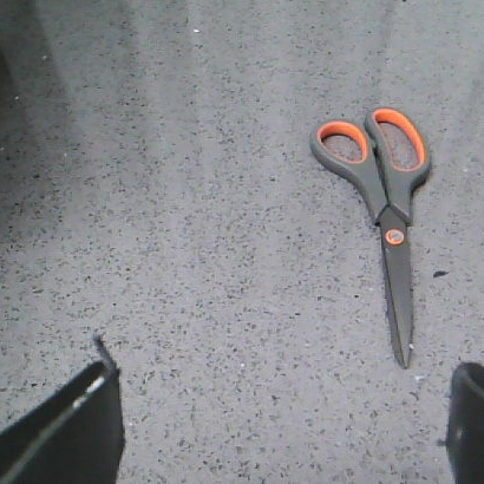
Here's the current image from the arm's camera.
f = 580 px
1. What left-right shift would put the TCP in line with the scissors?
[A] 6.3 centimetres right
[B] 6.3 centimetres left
A
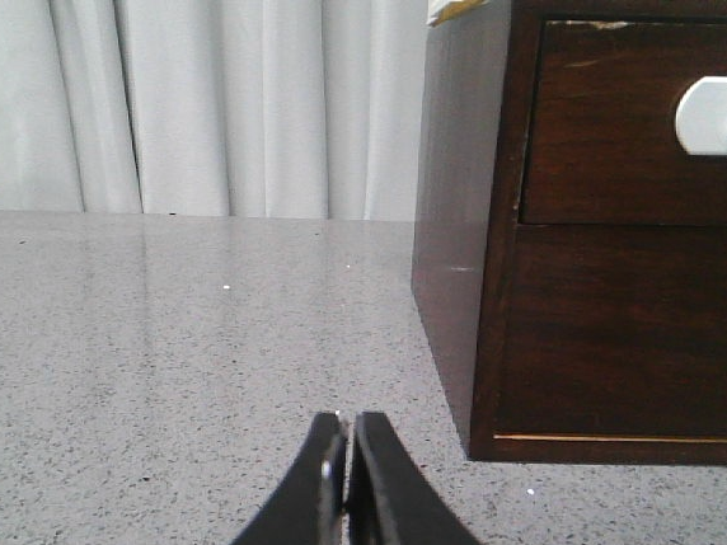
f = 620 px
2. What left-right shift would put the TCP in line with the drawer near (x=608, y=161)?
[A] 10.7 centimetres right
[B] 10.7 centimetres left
A
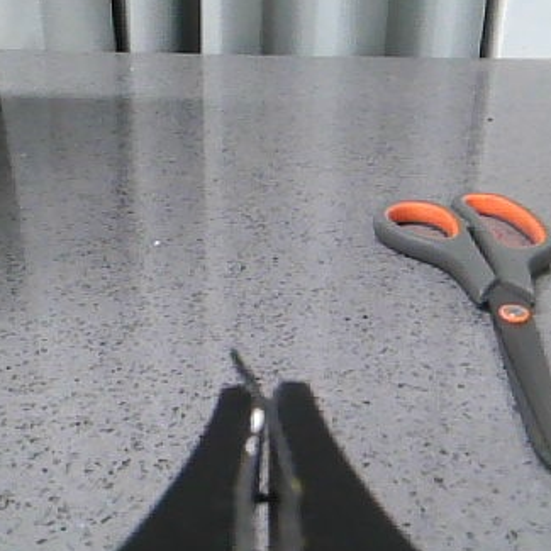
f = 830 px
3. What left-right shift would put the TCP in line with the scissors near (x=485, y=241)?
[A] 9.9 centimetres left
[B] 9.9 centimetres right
B
